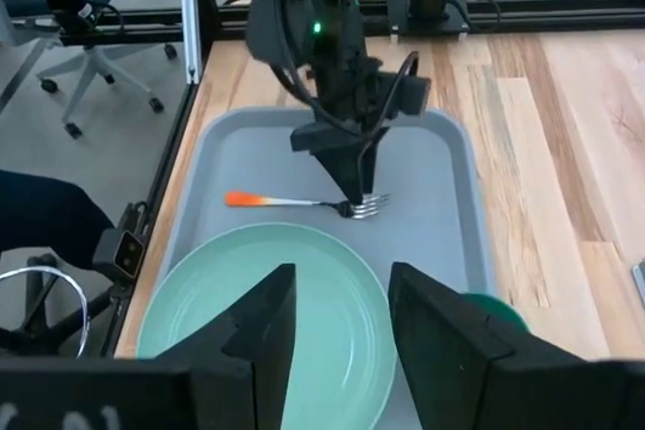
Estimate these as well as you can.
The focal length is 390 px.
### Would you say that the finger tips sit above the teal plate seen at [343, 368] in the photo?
Yes.

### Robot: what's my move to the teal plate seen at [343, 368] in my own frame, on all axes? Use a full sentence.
Your fingertips get to the teal plate seen at [343, 368] if you move the hand 2.6 centimeters to the right, 22.6 centimeters down and 21.2 centimeters forward.

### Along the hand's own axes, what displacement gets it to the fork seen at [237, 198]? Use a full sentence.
The hand-frame displacement from the fingertips to the fork seen at [237, 198] is 10.2 centimeters to the left, 10.8 centimeters down and 39.3 centimeters forward.

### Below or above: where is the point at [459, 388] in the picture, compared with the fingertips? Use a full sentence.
The point at [459, 388] appears below the fingertips in the picture.

